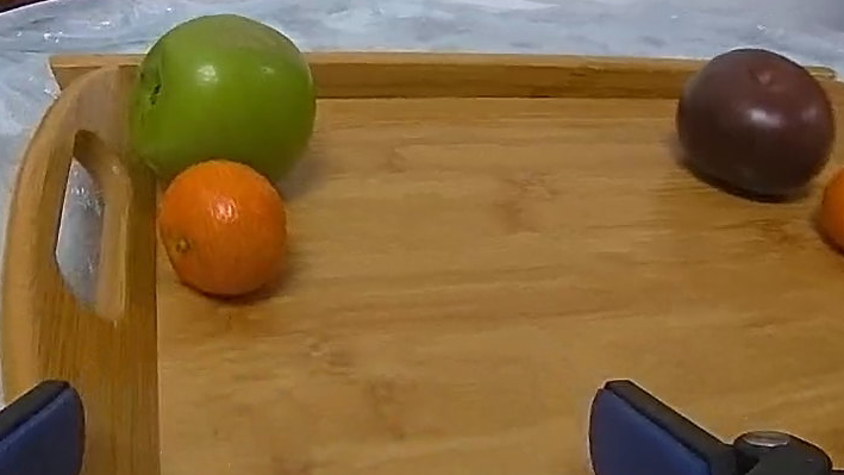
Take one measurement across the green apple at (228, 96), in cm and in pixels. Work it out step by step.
Real span ≈ 5.7 cm
Opposite edges: (132, 98), (314, 96)
Apparent span = √((314 − 132)² + (98 − 96)²) = 182 px
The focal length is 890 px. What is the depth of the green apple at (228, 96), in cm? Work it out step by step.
Depth = focal length × real span / apparent span = 890 × 5.7 / 182 = 27.9 cm
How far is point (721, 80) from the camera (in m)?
0.314
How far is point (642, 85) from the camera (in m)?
0.391
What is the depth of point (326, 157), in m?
0.321
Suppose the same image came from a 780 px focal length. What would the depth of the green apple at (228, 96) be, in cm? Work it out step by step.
Depth = focal length × real span / apparent span = 780 × 5.7 / 182 = 24.4 cm
